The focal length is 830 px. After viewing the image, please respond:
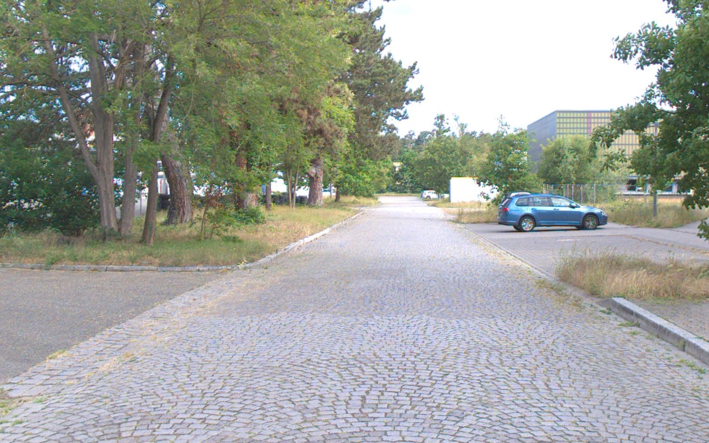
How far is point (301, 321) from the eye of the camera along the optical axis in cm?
989

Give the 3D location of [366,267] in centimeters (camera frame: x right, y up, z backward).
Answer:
(26, -91, -1743)

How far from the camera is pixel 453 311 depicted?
10802 millimetres

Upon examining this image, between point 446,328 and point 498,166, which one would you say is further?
point 498,166

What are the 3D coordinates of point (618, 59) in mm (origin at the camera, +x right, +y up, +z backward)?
(4651, 2725, -14384)

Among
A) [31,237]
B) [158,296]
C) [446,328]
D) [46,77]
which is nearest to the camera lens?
[446,328]

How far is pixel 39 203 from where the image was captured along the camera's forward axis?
66.9 feet

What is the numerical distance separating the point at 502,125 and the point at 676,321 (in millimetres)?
36488

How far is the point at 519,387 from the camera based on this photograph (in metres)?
6.72

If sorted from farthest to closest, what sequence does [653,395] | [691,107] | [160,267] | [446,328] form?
[160,267] → [691,107] → [446,328] → [653,395]

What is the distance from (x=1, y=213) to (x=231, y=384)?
51.8 feet

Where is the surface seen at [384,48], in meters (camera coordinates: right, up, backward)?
(2.06, 11.26, -56.11)

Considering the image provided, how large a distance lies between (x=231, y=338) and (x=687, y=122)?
353 inches

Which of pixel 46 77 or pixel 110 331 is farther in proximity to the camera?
pixel 46 77

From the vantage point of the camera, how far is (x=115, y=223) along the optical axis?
1932 cm

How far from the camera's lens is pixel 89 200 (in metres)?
21.3

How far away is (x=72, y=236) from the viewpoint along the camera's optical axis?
2028 centimetres

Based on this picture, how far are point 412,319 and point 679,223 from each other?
2752 cm

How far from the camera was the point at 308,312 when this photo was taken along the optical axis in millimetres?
10779

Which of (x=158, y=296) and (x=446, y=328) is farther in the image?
(x=158, y=296)

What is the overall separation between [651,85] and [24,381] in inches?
410

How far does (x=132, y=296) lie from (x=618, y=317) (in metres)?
7.08

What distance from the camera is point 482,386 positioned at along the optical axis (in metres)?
6.76
